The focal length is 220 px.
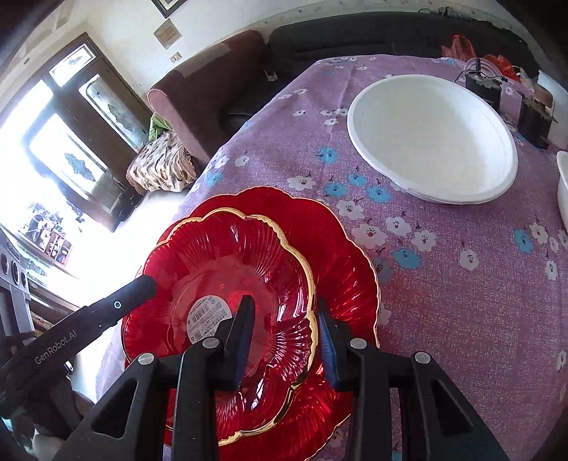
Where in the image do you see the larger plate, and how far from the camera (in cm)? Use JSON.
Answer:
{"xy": [340, 262], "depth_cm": 11.4}

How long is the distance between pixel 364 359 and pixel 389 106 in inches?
8.18

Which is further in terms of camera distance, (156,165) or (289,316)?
(156,165)

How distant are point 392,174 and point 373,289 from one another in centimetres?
7.6

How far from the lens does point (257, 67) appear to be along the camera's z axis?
1.156m

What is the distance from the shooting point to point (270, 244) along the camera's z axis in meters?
0.131

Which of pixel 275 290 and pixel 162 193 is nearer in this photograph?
pixel 275 290

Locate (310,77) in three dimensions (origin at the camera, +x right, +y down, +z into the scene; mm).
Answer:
(62, -351, 357)

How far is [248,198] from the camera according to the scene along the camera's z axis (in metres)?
0.166

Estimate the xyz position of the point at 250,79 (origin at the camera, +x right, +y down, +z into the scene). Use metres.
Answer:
(-0.202, -1.126, 1.162)

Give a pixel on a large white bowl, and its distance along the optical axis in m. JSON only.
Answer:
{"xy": [430, 138], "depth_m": 0.159}

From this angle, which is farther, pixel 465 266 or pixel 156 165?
pixel 156 165

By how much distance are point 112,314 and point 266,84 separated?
4.729 ft

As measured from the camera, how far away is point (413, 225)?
149 millimetres

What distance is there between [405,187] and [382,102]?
0.106 metres

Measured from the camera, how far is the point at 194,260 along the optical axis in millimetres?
159

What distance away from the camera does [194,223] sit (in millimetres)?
159

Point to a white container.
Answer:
(563, 188)

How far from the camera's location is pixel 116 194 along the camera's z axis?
2253mm

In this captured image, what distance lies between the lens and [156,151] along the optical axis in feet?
5.610
